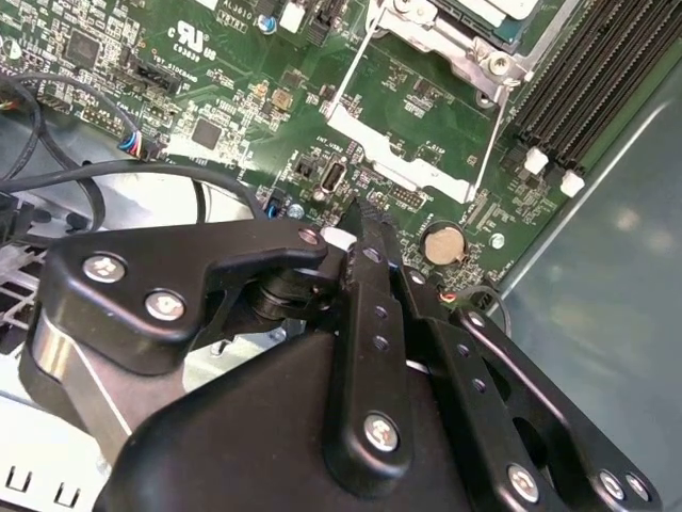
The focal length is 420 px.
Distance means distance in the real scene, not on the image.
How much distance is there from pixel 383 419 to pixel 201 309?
0.04m

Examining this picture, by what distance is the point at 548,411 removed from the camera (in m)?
0.10

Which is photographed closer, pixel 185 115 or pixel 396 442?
pixel 396 442

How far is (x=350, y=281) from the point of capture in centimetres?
10.6

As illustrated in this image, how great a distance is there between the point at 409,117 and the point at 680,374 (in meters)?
0.19

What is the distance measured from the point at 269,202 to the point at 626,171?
0.16 meters

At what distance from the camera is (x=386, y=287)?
0.369 ft

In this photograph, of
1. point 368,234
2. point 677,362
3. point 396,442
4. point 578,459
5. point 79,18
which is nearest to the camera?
point 396,442

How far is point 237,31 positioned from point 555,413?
0.17 m

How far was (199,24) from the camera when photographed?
6.71 inches

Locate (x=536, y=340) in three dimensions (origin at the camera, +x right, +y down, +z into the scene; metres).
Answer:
(0.099, 0.043, 0.210)

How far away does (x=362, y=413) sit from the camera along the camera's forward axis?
2.51 inches

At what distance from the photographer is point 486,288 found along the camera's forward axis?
0.21 metres

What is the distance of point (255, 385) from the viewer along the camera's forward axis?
0.220 ft

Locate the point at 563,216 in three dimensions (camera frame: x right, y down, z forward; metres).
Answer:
(0.107, -0.018, 0.201)

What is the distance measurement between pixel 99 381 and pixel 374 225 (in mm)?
103

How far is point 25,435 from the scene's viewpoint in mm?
155

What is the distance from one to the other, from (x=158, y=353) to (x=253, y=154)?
0.467 feet

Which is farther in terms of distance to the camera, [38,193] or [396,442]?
[38,193]

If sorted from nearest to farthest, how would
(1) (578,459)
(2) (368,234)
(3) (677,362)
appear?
(1) (578,459) < (2) (368,234) < (3) (677,362)

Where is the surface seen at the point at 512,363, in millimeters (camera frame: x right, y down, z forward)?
(44, 28, 107)

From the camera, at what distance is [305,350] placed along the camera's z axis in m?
0.08

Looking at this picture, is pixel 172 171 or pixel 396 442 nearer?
pixel 396 442
